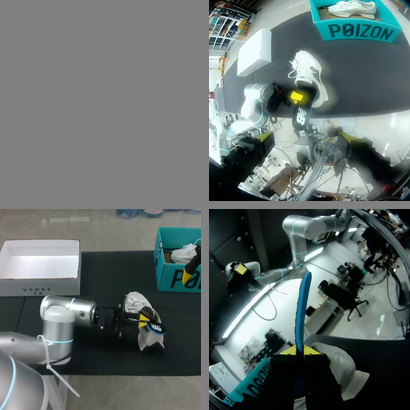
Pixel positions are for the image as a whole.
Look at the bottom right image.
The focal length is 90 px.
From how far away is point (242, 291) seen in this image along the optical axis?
249.2 centimetres

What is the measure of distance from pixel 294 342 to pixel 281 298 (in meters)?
1.664

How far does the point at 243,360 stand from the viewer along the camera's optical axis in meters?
2.261

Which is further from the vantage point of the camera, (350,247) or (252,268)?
(350,247)

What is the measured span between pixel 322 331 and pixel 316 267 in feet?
9.210

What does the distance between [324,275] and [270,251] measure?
2.402m

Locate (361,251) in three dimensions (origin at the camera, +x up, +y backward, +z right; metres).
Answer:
(2.127, -2.331, 1.973)

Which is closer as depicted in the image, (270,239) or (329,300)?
(270,239)

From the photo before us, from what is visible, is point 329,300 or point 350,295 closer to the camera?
point 350,295

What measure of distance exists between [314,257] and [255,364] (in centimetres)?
525.5

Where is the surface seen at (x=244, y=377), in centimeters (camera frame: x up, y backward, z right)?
(-250.3, -182.3, -227.8)

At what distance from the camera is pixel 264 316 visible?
2877mm

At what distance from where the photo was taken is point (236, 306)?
2.386 meters

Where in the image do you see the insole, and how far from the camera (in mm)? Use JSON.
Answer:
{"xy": [302, 305], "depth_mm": 99}

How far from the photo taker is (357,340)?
0.225 m

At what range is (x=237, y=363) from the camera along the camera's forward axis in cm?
209.0

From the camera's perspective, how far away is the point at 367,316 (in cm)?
145.6

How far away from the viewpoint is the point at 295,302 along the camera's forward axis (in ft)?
10.465
